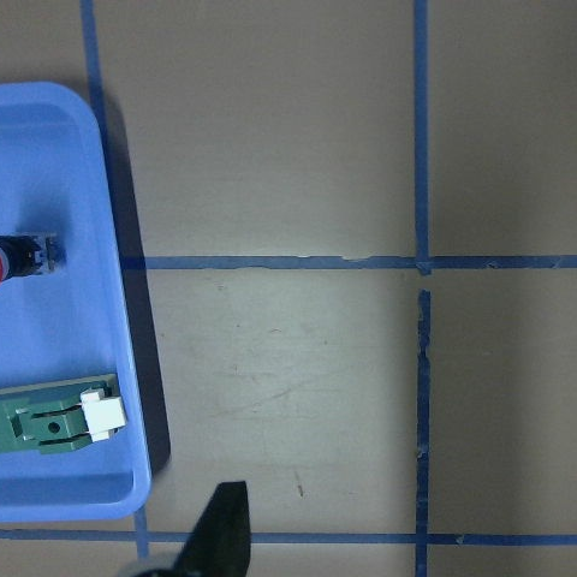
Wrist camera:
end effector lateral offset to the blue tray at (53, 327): 0.259 m left.
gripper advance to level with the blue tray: 0.272 m.
